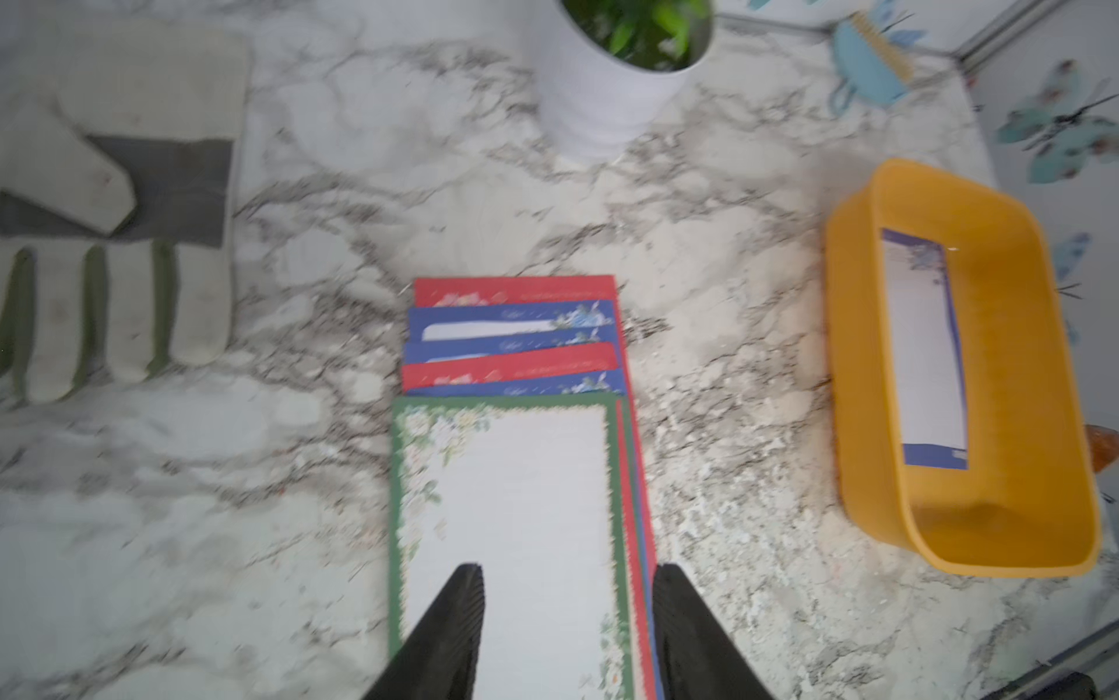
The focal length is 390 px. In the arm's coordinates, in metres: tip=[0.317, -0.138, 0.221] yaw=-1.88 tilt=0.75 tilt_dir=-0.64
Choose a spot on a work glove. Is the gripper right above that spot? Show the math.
Work glove: at (115, 260)
Going straight down, the gripper lands at: (484, 496)
Offset right in the picture ≈ -0.237 m
Offset up in the picture ≈ 0.141 m
Picture right, in the arm's axes = (cos(yaw), sin(yaw)) = (cos(-1.88), sin(-1.88)) = (-0.304, -0.953)
Picture up, in the arm's axes = (-sin(yaw), cos(yaw)) = (0.953, -0.304)
Move = offset right × picture right + offset up × picture up = -0.237 × (-0.304, -0.953) + 0.141 × (0.953, -0.304) = (0.206, 0.183) m
Goal = tip + move = (0.317, -0.138) + (0.206, 0.183) = (0.523, 0.045) m
Length of the move = √(0.206² + 0.183²) = 0.276 m
Lined up (within 0.02 m)? 0.276 ≥ 0.02, so no
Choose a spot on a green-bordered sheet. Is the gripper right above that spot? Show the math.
Green-bordered sheet: at (514, 496)
Going straight down, the gripper lands at: (484, 496)
Offset right in the picture ≈ 0.021 m
Offset up in the picture ≈ -0.001 m
Picture right, in the arm's axes = (cos(yaw), sin(yaw)) = (cos(-1.88), sin(-1.88)) = (-0.304, -0.953)
Picture up, in the arm's axes = (-sin(yaw), cos(yaw)) = (0.953, -0.304)
Move = offset right × picture right + offset up × picture up = 0.021 × (-0.304, -0.953) + (-0.001) × (0.953, -0.304) = (-0.007, -0.020) m
Goal = tip + move = (0.317, -0.138) + (-0.007, -0.020) = (0.310, -0.158) m
Length of the move = √((-0.007)² + (-0.020)²) = 0.021 m
Lined up (within 0.02 m)? 0.021 ≥ 0.02, so no
